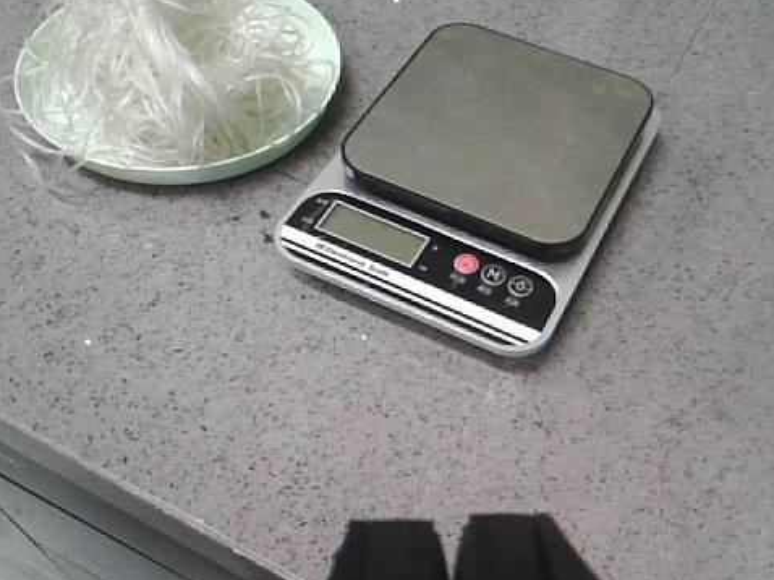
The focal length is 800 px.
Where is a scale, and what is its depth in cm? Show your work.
Position in the image: (463, 204)
Endpoints: (360, 120), (602, 241)
Size in pixels = √((602 − 360)² + (241 − 120)²) = 271 px
True size ≈ 14.2 cm
Depth = focal length × true size / size in pixels = 800 × 14.2 / 271 = 41.9 cm
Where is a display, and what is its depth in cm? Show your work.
Position in the image: (348, 224)
Endpoints: (326, 214), (419, 252)
Size in pixels = √((419 − 326)² + (252 − 214)²) = 100 px
True size ≈ 5.3 cm
Depth = focal length × true size / size in pixels = 800 × 5.3 / 100 = 42.4 cm
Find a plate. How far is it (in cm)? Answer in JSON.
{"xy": [319, 91], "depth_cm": 46.2}
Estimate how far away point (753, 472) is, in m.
0.359
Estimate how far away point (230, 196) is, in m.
0.439
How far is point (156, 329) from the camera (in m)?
0.386
